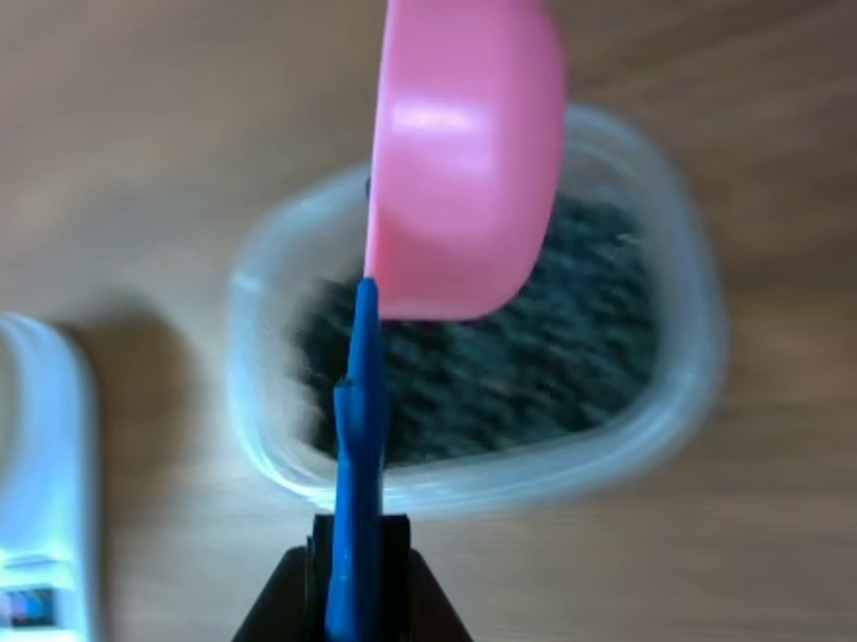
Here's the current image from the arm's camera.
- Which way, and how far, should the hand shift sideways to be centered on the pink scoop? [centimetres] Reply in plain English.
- It's 2.2 cm to the right.
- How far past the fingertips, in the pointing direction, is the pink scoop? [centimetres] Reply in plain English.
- Roughly 5.6 cm.
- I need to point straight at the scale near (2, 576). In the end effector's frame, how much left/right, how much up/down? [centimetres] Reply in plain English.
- Go 21.5 cm to the left and 21.0 cm down.
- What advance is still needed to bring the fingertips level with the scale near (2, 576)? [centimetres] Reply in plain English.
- Around 21.2 cm to go.
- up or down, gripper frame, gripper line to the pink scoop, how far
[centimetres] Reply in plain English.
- It's 6.7 cm up.
